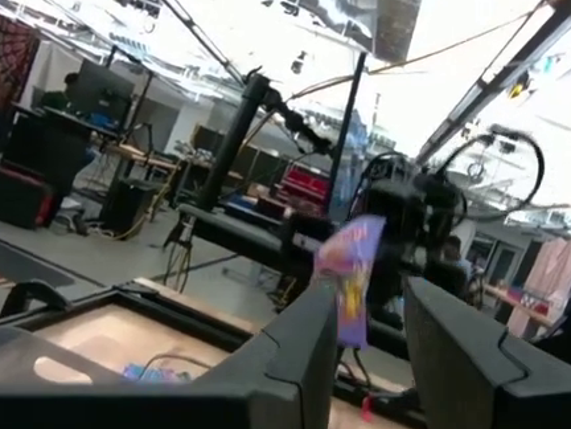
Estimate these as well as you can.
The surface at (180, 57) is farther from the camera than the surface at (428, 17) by one hundred eighty-nine centimetres.
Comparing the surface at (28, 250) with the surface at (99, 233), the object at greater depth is the surface at (99, 233).
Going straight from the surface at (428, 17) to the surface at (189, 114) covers three hundred eleven centimetres.
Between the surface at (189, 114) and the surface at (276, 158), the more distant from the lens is the surface at (189, 114).
